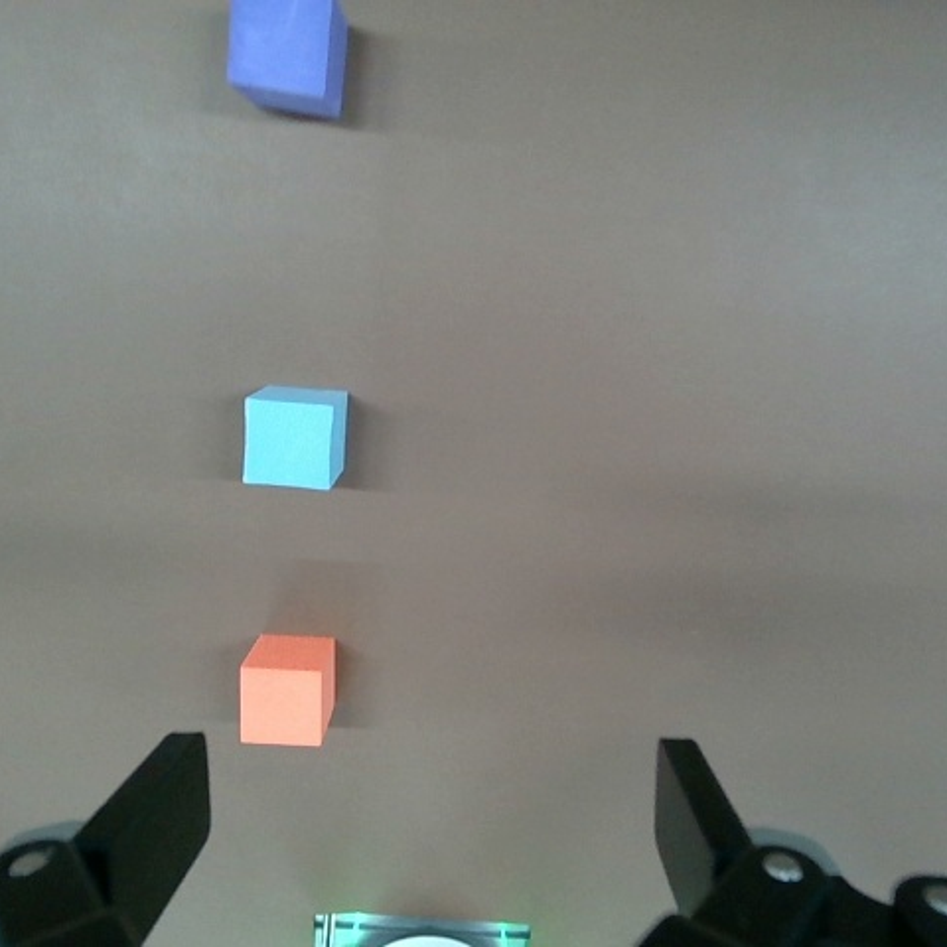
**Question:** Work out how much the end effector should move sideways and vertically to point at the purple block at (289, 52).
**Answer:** 10.8 centimeters left and 28.1 centimeters up.

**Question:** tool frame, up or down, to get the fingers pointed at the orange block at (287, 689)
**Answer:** Down.

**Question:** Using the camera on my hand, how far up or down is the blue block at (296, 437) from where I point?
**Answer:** 4.5 centimeters up.

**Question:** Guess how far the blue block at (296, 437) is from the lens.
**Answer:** 51.2 centimeters.

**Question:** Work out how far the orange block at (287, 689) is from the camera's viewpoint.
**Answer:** 56.6 centimeters.

